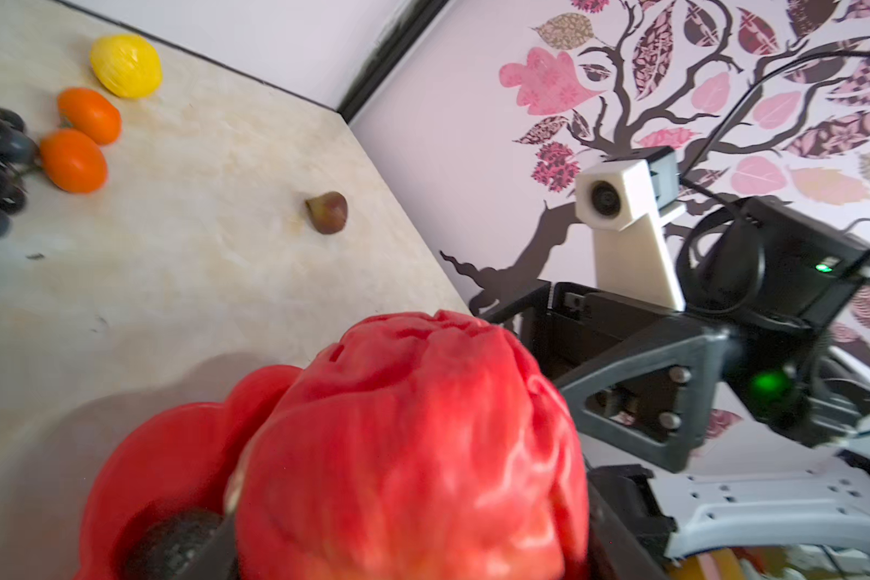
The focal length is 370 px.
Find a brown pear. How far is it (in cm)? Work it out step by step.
Pixel: (326, 207)
Edge pixels: (322, 194), (336, 232)
Size in pixels = √((336 - 322)² + (232 - 194)²) = 40 px
Real size ≈ 5.0 cm
Distance from the camera = focal length · real size / size in pixels = 370 · 5.0 / 40 = 46.2 cm
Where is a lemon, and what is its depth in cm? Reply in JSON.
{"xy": [126, 62], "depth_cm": 33.8}
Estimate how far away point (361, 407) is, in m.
0.06
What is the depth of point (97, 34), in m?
0.39
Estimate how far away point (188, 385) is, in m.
0.27
